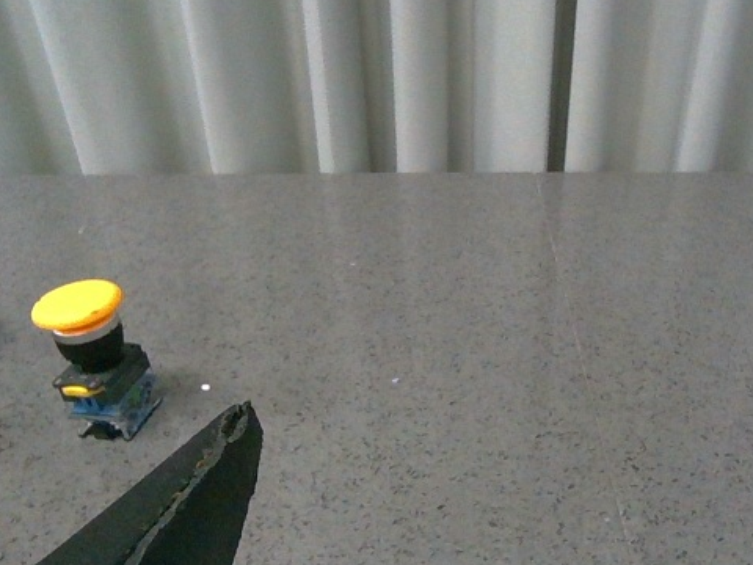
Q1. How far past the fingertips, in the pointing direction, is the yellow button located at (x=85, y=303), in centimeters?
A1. 17.3

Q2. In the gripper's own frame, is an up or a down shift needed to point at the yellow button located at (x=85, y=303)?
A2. down

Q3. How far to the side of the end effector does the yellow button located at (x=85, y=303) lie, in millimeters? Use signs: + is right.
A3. -178

